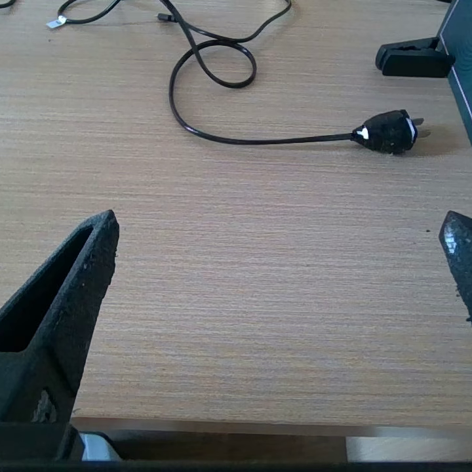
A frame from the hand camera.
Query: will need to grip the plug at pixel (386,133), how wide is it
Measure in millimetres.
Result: 36 millimetres.
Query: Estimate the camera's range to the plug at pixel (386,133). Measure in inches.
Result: 13.6 inches.
